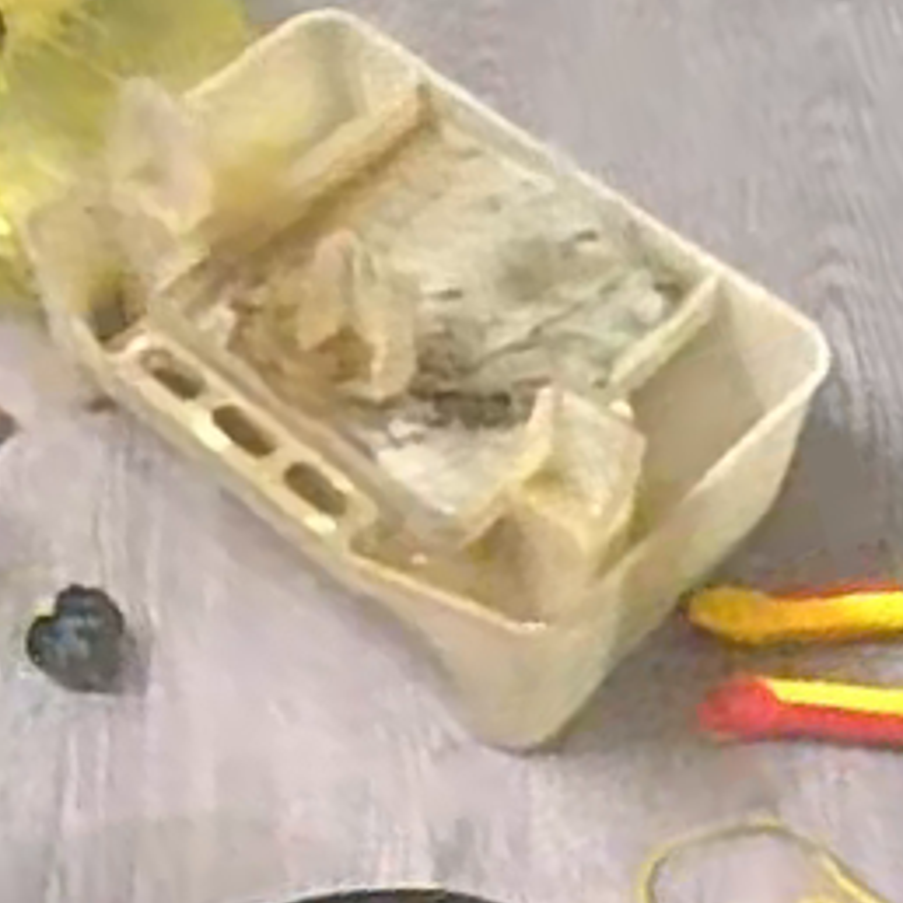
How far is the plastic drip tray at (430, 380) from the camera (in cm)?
70.3
